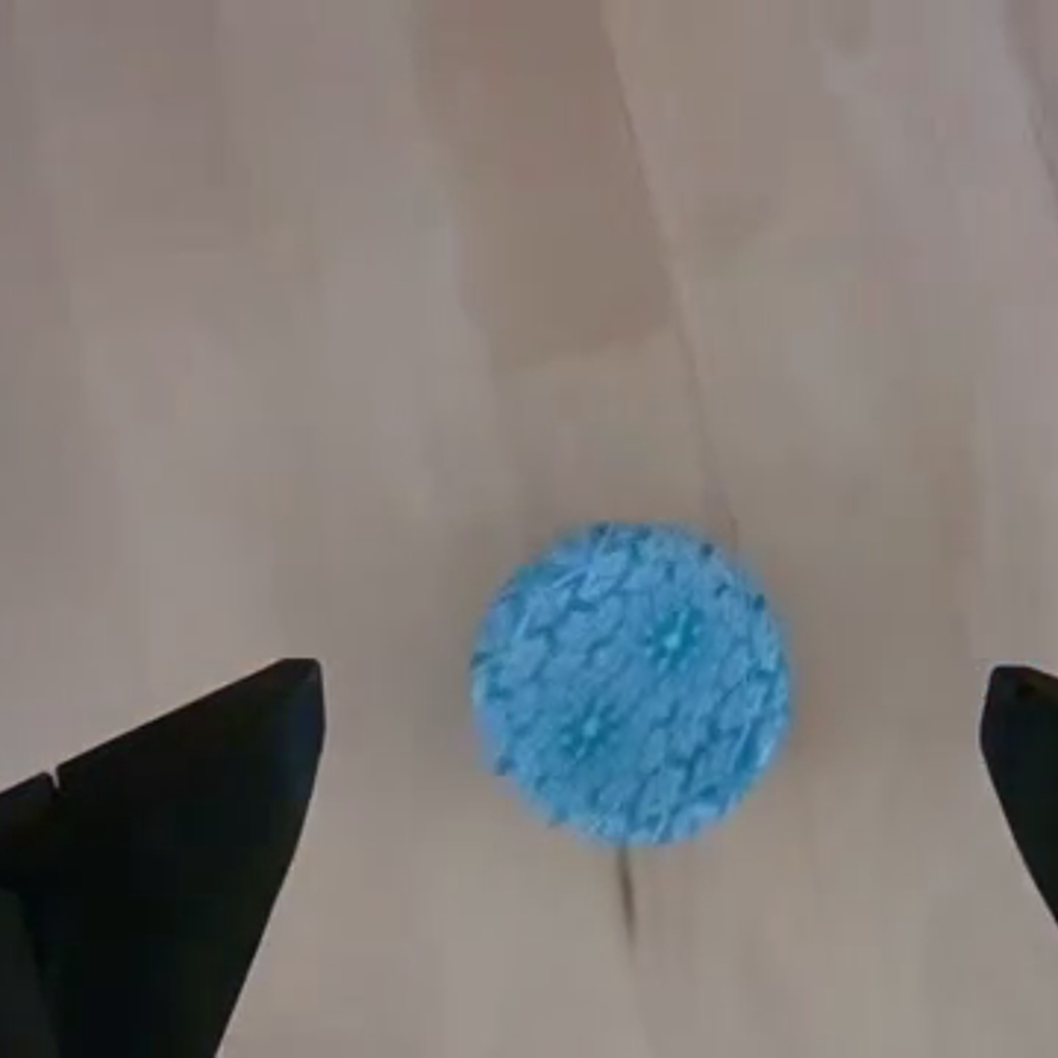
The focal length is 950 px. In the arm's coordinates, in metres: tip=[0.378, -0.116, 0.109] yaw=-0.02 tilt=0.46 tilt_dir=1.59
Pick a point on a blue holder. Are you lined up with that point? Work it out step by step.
Blue holder: at (630, 683)
Spot straight below the gripper: (624, 681)
Offset right in the image ≈ 0.001 m
Offset up in the image ≈ -0.001 m
Image right, in the arm's axes = (cos(yaw), sin(yaw)) = (cos(-0.02), sin(-0.02)) = (1.000, -0.020)
Image up, in the arm's axes = (-sin(yaw), cos(yaw)) = (0.020, 1.000)
Move = offset right × image right + offset up × image up = 0.001 × (1.000, -0.020) + (-0.001) × (0.020, 1.000) = (0.001, -0.001) m
New position = tip + move = (0.378, -0.116) + (0.001, -0.001) = (0.379, -0.117) m
Distance to move = √(0.001² + (-0.001)²) = 0.001 m
Lined up (within 0.02 m)? 0.001 < 0.02, so yes
